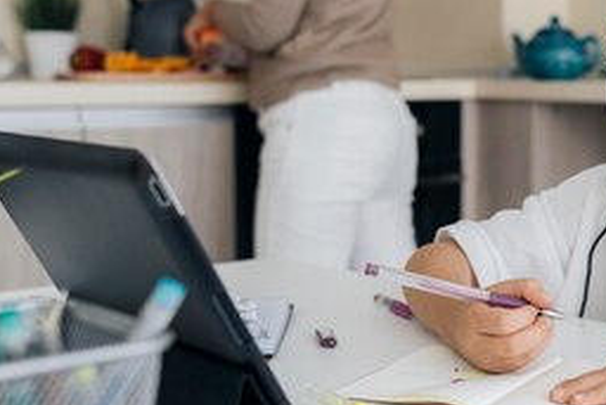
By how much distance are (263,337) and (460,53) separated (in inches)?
98.4

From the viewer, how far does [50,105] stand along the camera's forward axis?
2.48 m

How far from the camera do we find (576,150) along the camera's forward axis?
295 cm

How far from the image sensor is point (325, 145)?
2.49 metres

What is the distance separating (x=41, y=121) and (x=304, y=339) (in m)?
1.58

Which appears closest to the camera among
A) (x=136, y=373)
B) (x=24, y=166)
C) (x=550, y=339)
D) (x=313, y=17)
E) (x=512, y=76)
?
(x=136, y=373)

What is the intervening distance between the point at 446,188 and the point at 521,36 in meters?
0.55

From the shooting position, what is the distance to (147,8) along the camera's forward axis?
2.97 metres

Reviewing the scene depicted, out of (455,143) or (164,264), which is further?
(455,143)

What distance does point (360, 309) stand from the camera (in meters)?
1.12

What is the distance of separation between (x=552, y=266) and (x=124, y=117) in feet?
4.82

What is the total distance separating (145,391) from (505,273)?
777 millimetres

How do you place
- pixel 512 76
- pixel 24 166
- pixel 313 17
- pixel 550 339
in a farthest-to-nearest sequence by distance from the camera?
pixel 512 76, pixel 313 17, pixel 550 339, pixel 24 166

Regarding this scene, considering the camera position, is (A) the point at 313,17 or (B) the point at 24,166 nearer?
(B) the point at 24,166

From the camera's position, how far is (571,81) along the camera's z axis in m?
2.80

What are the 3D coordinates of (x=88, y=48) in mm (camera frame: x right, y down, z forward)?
(-471, -344, 2848)

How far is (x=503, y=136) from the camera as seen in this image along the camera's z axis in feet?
9.57

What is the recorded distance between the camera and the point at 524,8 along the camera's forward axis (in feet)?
10.8

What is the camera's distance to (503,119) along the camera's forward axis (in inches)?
115

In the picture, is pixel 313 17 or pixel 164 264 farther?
pixel 313 17

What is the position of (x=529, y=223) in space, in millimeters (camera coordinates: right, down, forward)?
(235, 23, 1277)

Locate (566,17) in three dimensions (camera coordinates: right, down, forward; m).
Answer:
(0.73, -0.51, 3.39)

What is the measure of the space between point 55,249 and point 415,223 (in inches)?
90.2
